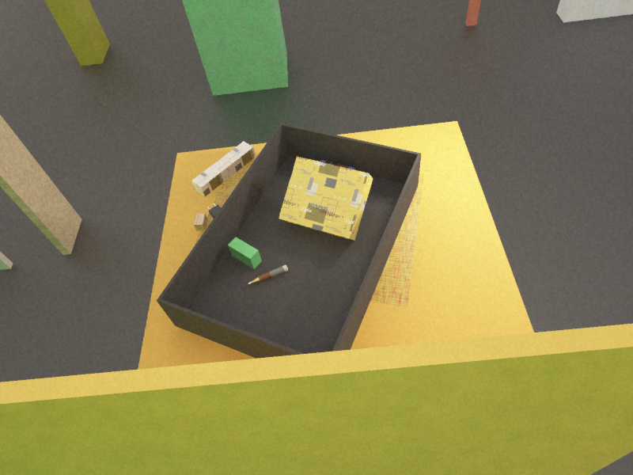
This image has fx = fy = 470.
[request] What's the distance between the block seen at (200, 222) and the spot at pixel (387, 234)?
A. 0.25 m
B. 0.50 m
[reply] B.
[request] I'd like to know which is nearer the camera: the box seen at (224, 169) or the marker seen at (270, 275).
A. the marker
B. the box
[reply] A.
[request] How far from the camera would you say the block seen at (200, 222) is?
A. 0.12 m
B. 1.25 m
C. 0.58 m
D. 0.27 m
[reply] B.
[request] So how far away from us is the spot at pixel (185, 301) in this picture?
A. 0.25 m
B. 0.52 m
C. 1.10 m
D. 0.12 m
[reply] C.
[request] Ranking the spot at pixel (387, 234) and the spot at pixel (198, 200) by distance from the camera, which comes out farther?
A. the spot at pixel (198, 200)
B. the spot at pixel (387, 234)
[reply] A.
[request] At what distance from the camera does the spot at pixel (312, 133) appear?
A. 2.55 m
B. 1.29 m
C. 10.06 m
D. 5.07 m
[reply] B.
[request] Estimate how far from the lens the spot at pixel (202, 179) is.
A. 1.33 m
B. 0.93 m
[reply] A.
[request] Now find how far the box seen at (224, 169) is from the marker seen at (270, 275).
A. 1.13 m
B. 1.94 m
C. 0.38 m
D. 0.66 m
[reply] C.
